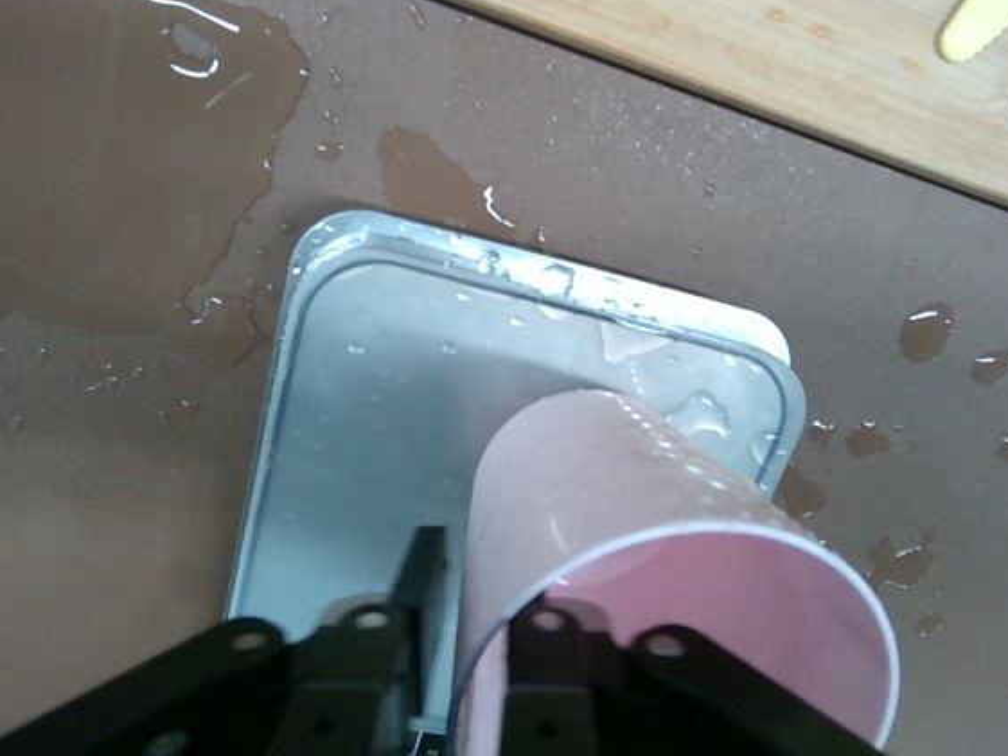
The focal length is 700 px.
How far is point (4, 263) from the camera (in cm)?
19.7
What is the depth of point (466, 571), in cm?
14.9
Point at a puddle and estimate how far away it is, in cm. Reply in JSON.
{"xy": [126, 99], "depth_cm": 18.7}
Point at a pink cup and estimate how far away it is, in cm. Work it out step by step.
Location: (601, 509)
Opposite edges: (466, 575), (848, 566)
Size in the image = √((848 - 466)² + (575 - 566)²) = 382 px
Actual size ≈ 7.2 cm
Distance from the camera = focal length · actual size / size in the image = 700 · 7.2 / 382 = 13.2 cm
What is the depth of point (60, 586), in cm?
22.9
